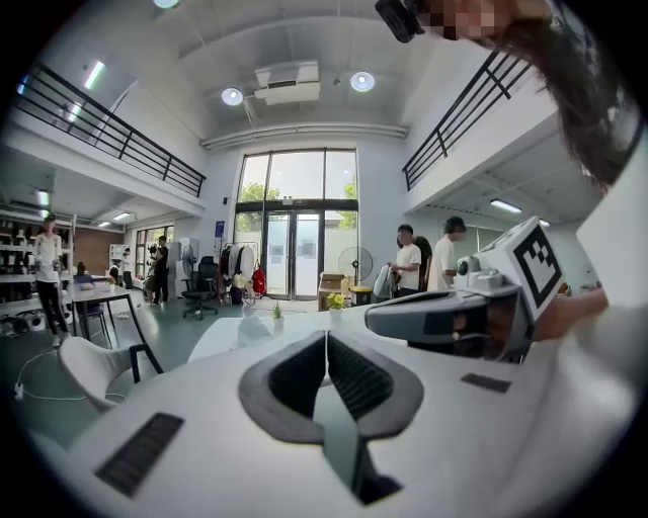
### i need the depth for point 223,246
Approximately 3.67 m.

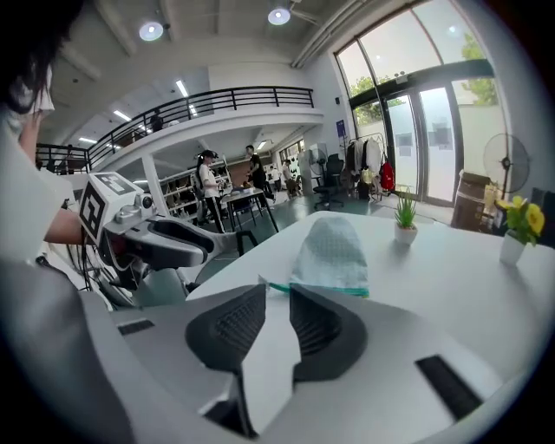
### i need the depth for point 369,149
Approximately 2.40 m.

